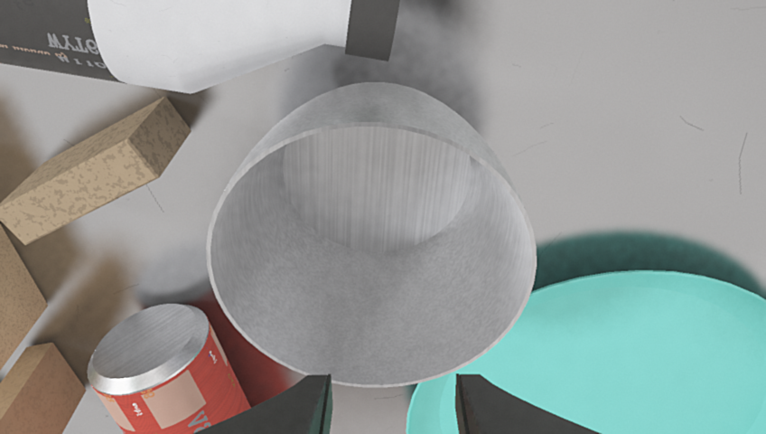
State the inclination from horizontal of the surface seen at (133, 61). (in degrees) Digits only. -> 32
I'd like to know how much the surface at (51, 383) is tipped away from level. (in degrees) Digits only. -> 90
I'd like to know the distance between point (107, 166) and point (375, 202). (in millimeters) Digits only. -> 100
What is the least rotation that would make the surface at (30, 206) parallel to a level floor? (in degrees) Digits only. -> 0
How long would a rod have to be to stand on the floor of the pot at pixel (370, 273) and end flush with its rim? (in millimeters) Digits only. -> 64
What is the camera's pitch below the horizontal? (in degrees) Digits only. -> 58
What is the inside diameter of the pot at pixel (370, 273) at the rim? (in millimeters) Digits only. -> 99
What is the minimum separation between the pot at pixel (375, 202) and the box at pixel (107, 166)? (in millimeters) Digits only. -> 26
